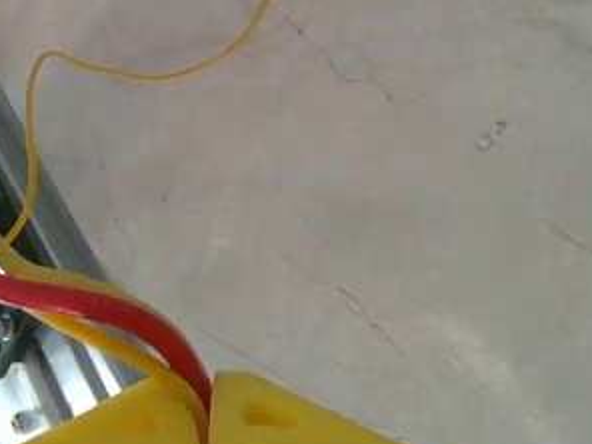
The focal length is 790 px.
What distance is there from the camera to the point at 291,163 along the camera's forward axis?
0.29 m

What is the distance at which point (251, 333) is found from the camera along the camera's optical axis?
30.2 cm

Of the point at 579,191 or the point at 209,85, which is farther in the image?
the point at 209,85

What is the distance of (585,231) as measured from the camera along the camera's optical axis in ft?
0.72

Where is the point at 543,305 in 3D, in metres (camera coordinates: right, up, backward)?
(0.066, -0.022, -0.228)

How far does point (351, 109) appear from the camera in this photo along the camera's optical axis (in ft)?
0.90

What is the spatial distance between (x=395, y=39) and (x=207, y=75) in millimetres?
95

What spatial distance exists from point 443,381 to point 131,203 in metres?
0.17

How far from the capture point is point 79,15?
401 millimetres

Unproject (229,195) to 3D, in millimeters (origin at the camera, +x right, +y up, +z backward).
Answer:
(-27, 11, -314)

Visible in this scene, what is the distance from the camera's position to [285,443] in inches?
3.04

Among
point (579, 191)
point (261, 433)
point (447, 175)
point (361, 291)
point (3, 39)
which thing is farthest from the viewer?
point (3, 39)

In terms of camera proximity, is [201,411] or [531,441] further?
[531,441]

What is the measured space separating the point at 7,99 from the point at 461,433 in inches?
13.08

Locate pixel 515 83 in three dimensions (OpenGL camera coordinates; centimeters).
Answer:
(6.3, 4.1, -23.5)

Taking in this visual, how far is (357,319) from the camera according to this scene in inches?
10.60

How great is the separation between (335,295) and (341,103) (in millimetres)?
66

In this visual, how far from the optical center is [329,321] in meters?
0.28

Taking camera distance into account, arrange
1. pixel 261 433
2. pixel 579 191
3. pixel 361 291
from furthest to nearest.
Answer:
pixel 361 291 > pixel 579 191 > pixel 261 433

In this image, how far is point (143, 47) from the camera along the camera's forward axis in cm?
36.0

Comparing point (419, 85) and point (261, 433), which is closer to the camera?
point (261, 433)

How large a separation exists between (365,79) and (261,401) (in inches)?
7.83

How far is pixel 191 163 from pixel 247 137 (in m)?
0.04
